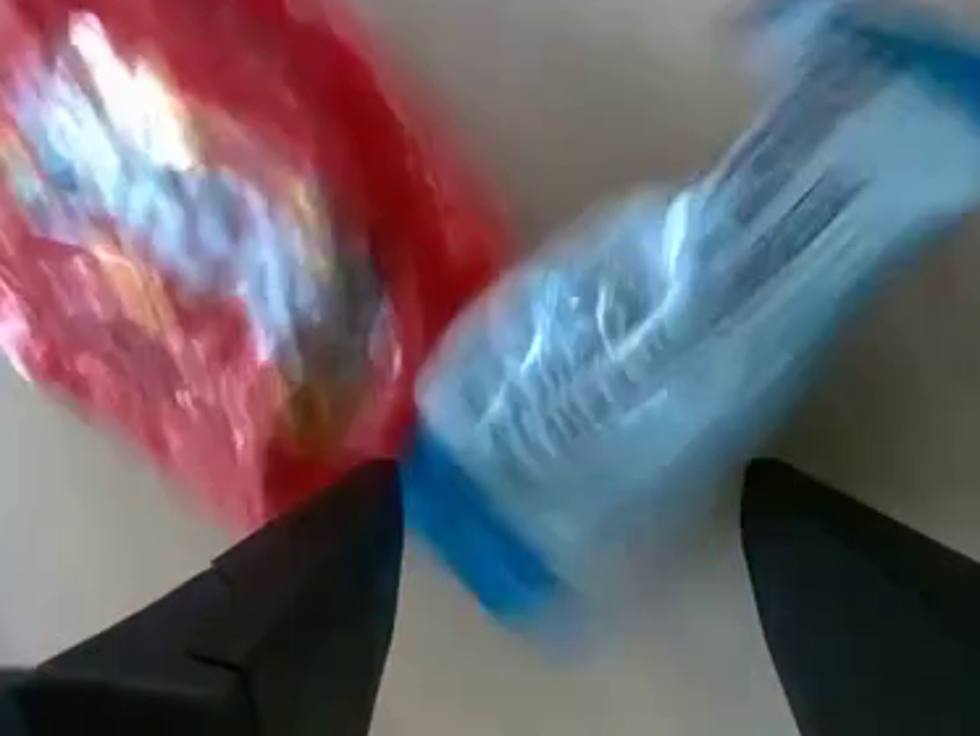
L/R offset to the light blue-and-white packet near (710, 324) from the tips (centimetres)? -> 1 centimetre to the right, roughly.
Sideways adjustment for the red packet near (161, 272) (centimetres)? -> About 6 centimetres to the left.
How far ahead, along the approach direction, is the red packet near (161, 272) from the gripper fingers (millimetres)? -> Close to 12 millimetres.
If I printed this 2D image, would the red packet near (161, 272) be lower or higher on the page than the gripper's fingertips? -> In the 2D image, the red packet near (161, 272) appears higher than the gripper's fingertips.
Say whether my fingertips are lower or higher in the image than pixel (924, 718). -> The fingertips are higher in the image.
